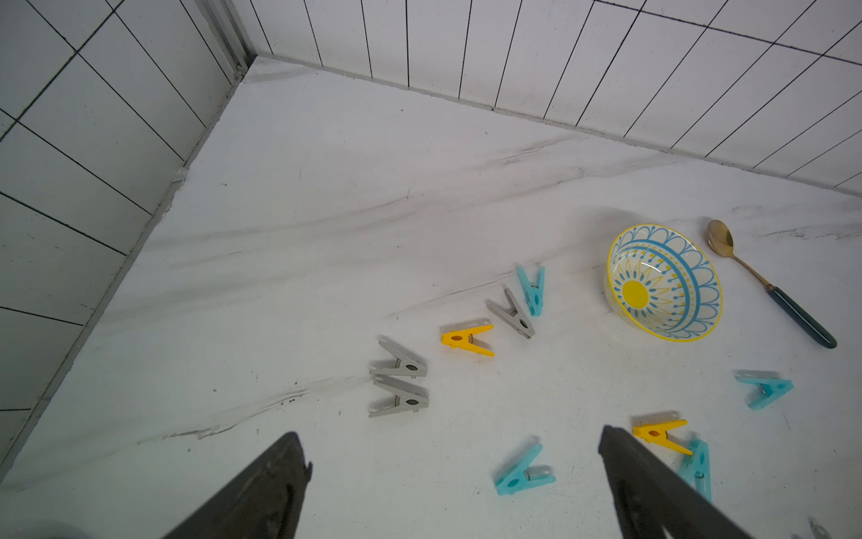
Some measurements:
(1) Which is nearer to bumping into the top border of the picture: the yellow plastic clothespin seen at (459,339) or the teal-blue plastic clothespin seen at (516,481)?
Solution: The yellow plastic clothespin.
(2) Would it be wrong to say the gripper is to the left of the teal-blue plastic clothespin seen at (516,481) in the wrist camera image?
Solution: No.
